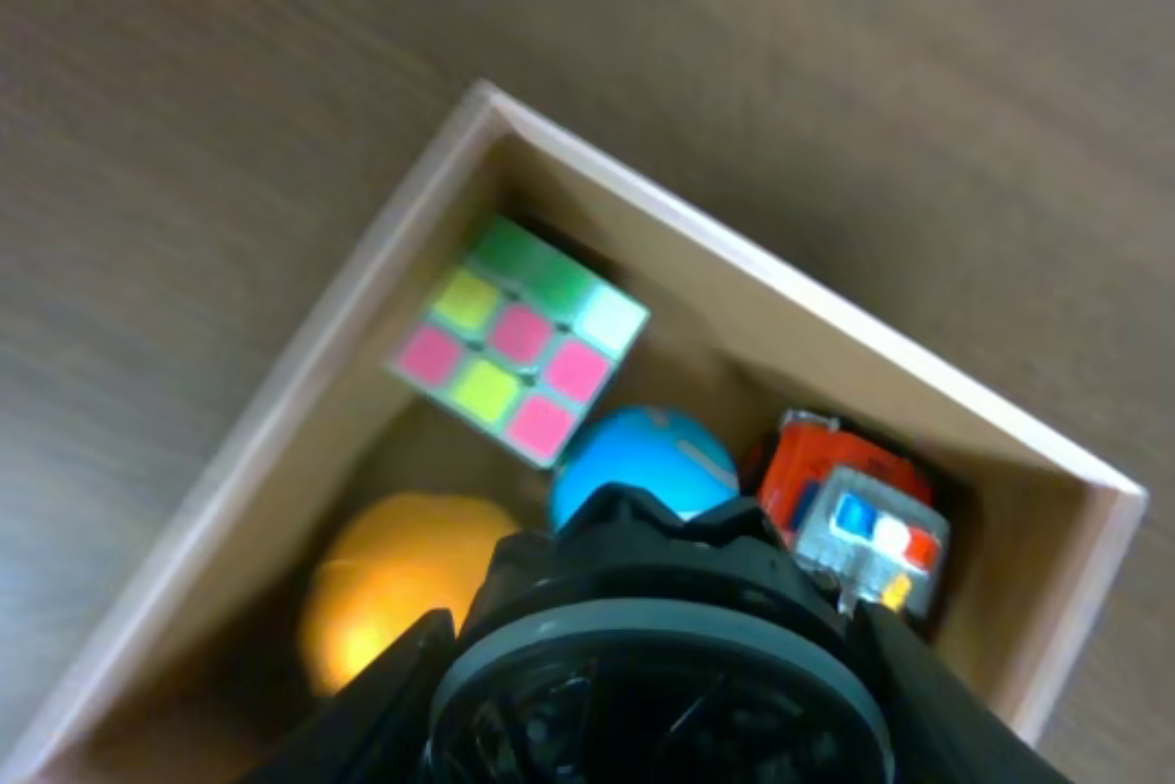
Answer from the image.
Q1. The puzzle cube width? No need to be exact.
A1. Approx. 6 centimetres.

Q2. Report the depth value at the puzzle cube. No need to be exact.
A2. Approx. 23 centimetres.

